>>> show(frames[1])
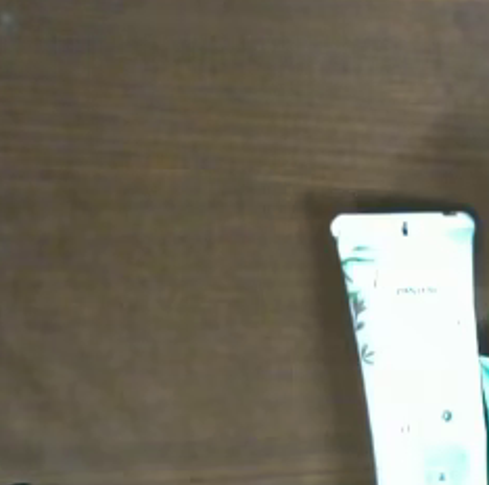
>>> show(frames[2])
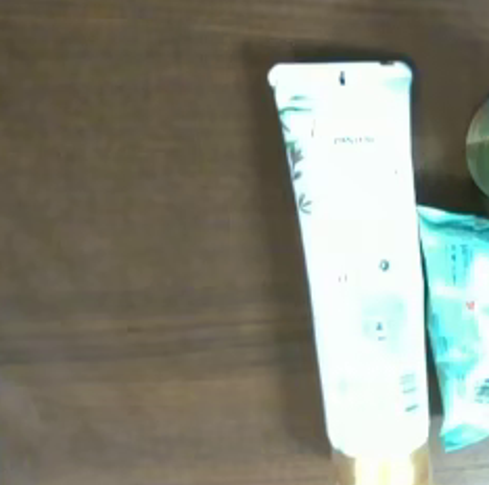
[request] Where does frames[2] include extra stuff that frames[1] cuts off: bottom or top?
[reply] bottom
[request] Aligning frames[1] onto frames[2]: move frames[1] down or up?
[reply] up
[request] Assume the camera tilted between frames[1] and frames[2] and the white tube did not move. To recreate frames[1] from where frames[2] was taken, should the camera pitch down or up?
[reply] up
